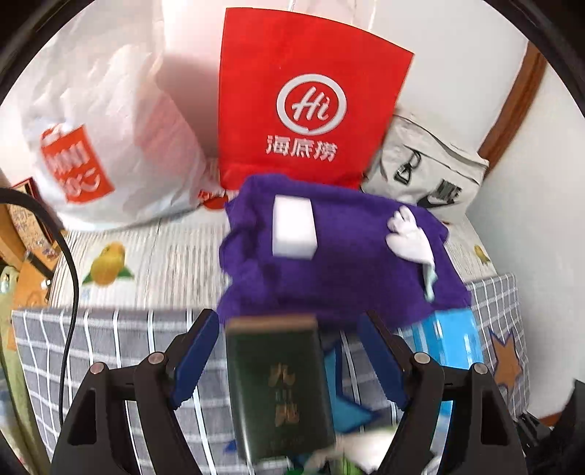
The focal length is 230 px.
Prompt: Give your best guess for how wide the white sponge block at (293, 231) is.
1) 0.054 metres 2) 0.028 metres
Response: 1) 0.054 metres

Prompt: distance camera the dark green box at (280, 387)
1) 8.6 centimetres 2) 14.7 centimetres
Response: 2) 14.7 centimetres

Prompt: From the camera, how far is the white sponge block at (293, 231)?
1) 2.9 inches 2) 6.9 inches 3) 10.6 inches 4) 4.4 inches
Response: 3) 10.6 inches

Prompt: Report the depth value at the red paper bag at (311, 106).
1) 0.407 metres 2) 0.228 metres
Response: 2) 0.228 metres

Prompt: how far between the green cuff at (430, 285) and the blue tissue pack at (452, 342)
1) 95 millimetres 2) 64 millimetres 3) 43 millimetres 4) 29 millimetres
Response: 1) 95 millimetres

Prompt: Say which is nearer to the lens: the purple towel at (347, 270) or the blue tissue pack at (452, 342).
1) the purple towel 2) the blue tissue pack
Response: 2) the blue tissue pack

